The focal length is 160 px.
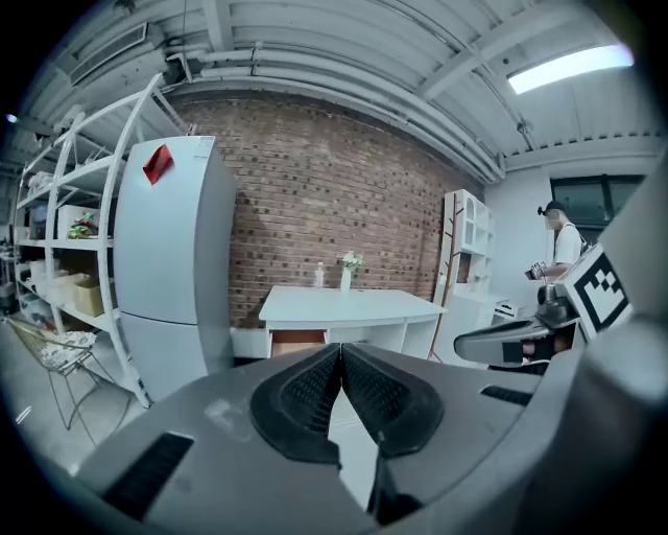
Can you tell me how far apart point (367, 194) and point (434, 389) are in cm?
149.1

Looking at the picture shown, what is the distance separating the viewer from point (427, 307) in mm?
1023

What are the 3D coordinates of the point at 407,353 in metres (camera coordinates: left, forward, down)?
(-0.610, 1.219, 0.751)

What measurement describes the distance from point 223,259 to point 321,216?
0.788 m

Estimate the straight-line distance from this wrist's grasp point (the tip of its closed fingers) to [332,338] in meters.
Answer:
1.240

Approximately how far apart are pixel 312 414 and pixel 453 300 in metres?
1.838

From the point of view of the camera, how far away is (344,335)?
1.276 meters

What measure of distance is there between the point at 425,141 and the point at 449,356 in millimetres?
2469

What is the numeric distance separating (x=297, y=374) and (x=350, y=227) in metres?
1.330

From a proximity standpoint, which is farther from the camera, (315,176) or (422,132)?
(422,132)

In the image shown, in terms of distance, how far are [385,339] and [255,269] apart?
3.690ft

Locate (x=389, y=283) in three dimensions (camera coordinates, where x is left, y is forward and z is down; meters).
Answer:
(-0.519, 1.525, 0.157)

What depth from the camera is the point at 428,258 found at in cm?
165.9

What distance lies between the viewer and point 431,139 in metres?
1.368

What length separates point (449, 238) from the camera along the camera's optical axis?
1.546 m

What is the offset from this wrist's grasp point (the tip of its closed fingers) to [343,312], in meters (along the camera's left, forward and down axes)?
(-0.025, 0.711, 0.186)

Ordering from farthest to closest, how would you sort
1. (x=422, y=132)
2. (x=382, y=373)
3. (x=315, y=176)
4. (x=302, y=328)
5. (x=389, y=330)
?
(x=422, y=132)
(x=315, y=176)
(x=389, y=330)
(x=302, y=328)
(x=382, y=373)

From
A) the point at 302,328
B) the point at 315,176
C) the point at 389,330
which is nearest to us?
the point at 302,328

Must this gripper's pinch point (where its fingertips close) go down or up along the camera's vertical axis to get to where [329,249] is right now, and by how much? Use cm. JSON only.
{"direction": "up", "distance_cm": 20.8}

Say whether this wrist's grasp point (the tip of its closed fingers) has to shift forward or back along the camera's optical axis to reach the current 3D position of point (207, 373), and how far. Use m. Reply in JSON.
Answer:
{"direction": "forward", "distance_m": 0.462}

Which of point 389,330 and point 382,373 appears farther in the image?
point 389,330

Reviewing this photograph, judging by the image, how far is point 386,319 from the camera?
0.867 m

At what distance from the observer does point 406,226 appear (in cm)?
151.0

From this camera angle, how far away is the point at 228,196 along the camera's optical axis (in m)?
0.815

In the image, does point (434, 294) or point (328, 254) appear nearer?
point (328, 254)

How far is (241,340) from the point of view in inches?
43.86

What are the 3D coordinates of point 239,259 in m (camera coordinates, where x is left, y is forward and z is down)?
(0.741, 1.081, -0.062)
